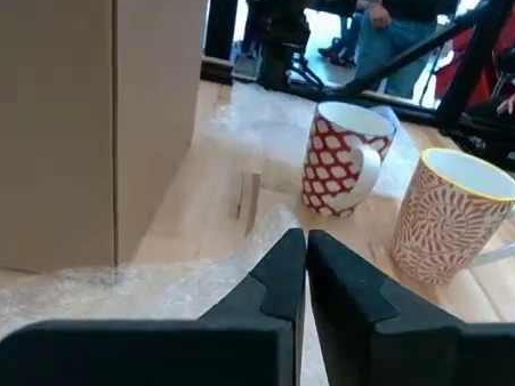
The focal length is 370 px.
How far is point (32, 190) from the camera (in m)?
0.208
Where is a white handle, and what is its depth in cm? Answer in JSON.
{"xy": [365, 157], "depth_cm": 33.2}
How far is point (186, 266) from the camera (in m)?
0.287
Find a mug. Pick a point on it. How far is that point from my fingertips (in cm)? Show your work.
Where the fingertips would meet: at (310, 249), depth ≈ 11.0 cm
Mug: at (461, 195), depth ≈ 28.5 cm
Ahead = object depth - fingertip depth = 28.5 - 11.0 = 17.5 cm
Right of the fingertips ≈ 13.4 cm
Down from the fingertips ≈ -1.0 cm
Straight-line distance = √(ahead² + right² + down²) = √(17.5² + 13.4² + (-1.0)²) = 22.1 cm
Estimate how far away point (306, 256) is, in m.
0.089
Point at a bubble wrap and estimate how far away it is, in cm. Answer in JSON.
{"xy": [142, 290], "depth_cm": 25.7}
